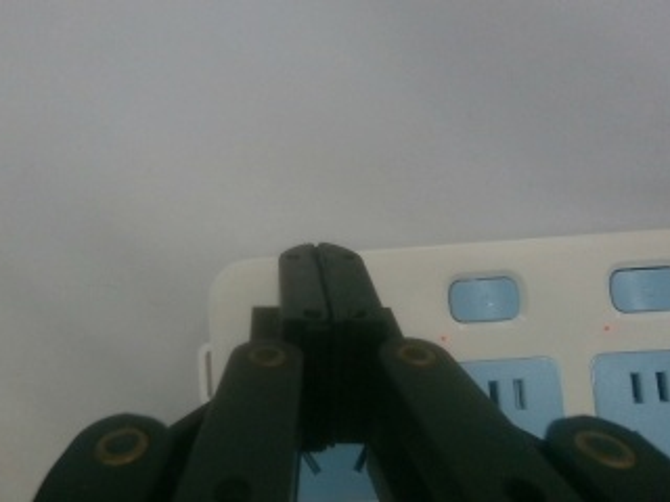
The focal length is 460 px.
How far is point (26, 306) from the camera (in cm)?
16.0
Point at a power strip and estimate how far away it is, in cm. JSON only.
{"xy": [574, 318], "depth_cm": 11.9}
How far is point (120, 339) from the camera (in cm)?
15.7
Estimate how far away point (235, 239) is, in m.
0.157
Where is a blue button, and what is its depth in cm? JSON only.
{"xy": [643, 287], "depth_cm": 11.9}
